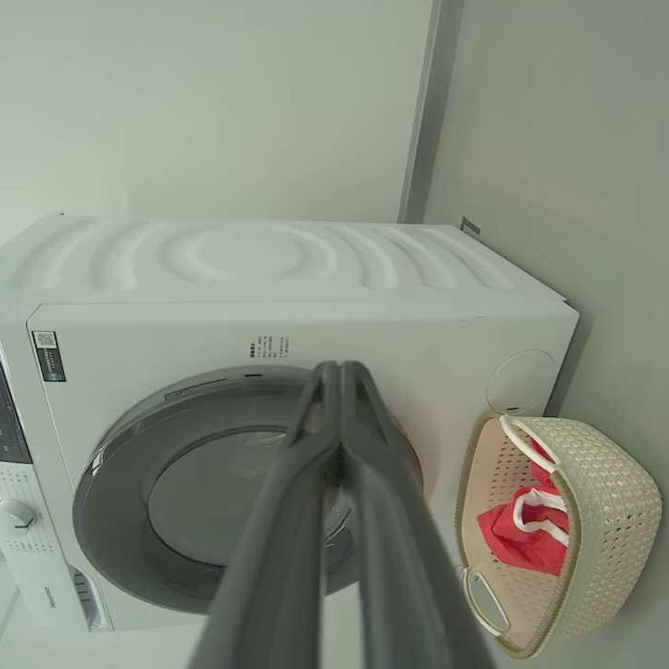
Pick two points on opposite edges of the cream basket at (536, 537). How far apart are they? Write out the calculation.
True size ≈ 25.7 cm
Opposite edges: (456, 522), (645, 558)
Size in the image = √((645 − 456)² + (558 − 522)²) = 192 px
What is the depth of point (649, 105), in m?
0.53
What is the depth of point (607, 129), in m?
0.59
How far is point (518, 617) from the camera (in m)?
0.63
